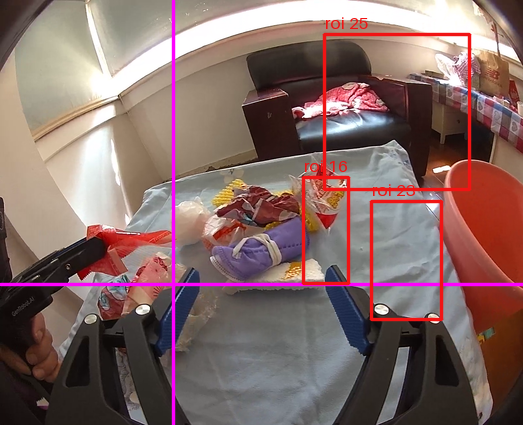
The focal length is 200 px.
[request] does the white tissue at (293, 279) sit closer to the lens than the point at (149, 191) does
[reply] Yep
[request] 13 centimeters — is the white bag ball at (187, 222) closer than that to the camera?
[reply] Nope
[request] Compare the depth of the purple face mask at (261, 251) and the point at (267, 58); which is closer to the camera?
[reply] The purple face mask at (261, 251)
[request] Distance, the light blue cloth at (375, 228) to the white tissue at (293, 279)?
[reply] 11.2 centimeters
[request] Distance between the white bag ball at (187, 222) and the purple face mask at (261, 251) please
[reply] 11.1 centimeters
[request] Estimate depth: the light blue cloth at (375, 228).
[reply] 20.1 centimeters
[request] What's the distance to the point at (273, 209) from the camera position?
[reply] 21.6 centimeters
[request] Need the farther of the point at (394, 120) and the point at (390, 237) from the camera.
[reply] The point at (394, 120)
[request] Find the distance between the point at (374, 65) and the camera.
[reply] 104.8 centimeters
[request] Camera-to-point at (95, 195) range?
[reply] 88.7 centimeters
